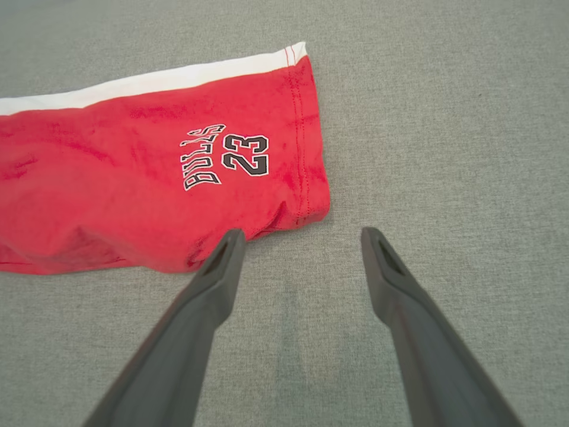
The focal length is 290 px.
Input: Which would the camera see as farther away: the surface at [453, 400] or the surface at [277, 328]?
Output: The surface at [277, 328].
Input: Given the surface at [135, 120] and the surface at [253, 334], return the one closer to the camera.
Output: The surface at [253, 334].
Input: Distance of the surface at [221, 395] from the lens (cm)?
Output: 18.4 cm.
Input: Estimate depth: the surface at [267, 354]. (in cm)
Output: 18.5 cm.
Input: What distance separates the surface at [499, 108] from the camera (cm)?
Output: 21.1 cm.
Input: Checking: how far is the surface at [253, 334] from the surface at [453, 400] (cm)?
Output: 15.0 cm.
